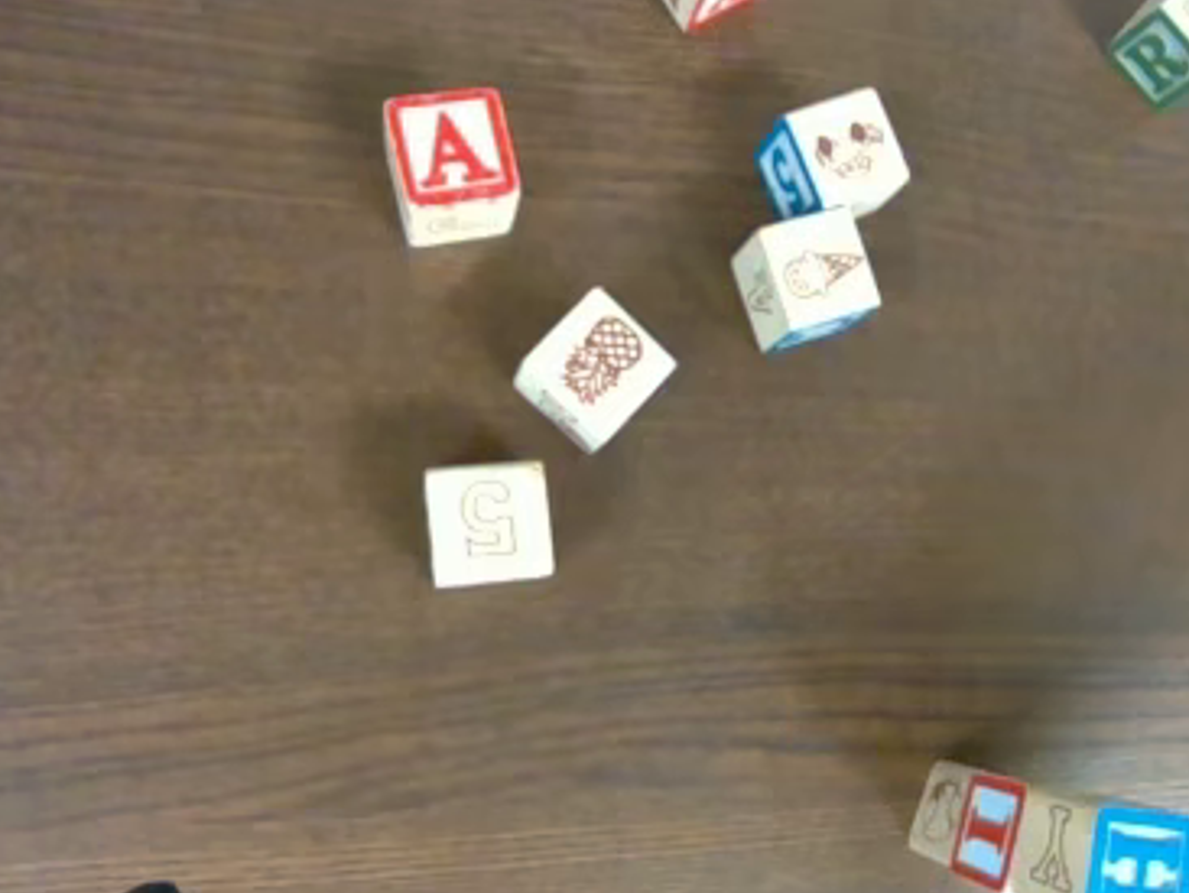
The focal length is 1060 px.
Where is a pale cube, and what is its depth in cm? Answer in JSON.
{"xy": [485, 498], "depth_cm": 27.4}
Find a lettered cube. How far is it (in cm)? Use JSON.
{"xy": [596, 368], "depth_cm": 28.5}
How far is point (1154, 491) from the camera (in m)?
0.368
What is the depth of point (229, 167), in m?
0.291
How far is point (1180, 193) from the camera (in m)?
0.381
